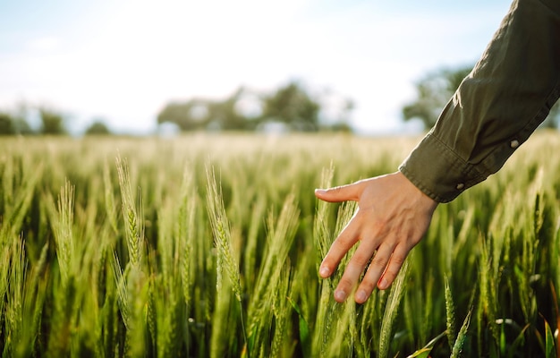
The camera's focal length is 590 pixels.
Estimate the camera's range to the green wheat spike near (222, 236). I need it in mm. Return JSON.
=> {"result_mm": 729}
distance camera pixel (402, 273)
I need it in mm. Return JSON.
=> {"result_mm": 788}
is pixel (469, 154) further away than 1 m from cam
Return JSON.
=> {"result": false}
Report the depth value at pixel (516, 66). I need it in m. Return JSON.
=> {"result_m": 0.814}
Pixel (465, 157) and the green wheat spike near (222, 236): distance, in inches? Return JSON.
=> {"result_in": 14.4}
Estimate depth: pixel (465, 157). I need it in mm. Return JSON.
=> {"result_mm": 839}
